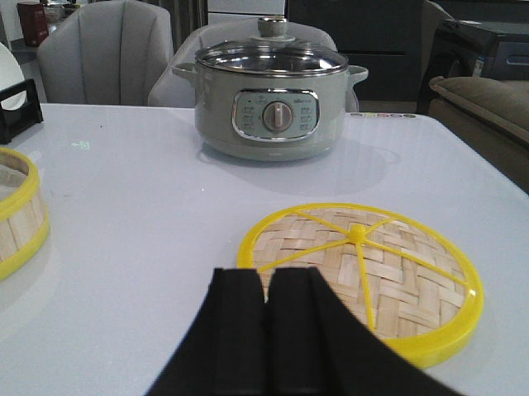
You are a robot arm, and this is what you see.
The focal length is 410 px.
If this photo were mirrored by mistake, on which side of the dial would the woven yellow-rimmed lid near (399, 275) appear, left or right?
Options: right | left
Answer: left
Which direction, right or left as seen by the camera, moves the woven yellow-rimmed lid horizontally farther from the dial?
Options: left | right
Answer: right
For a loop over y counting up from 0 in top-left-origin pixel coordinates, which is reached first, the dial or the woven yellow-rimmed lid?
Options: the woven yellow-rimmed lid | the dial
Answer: the dial
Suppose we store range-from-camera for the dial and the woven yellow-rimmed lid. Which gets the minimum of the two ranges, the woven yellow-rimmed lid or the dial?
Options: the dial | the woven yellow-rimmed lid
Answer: the woven yellow-rimmed lid
